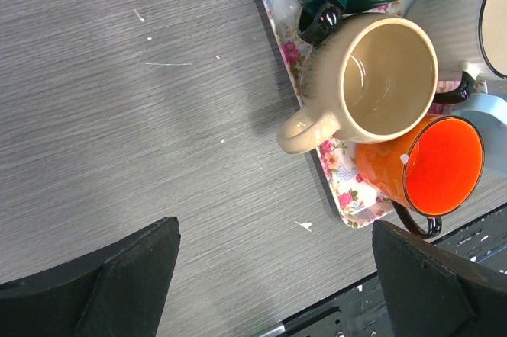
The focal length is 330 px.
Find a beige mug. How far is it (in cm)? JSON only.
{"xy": [369, 80], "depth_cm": 30.2}
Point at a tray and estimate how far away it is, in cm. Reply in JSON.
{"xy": [362, 203], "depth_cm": 37.0}
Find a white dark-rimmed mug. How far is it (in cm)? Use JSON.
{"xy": [492, 36], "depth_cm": 26.1}
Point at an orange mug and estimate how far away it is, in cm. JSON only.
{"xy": [422, 167], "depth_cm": 34.0}
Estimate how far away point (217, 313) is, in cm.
35.1
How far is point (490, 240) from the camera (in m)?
0.458
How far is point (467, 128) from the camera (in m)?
0.278
